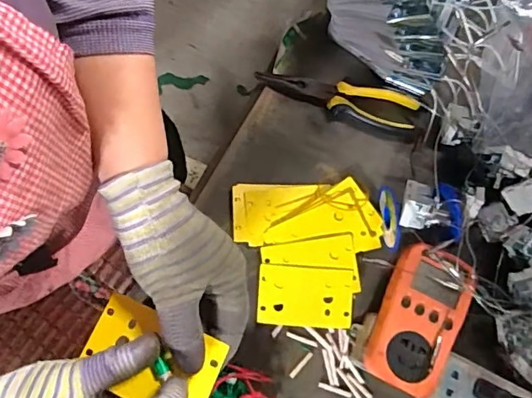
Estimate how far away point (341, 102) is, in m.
0.544
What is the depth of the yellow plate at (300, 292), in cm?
50.4
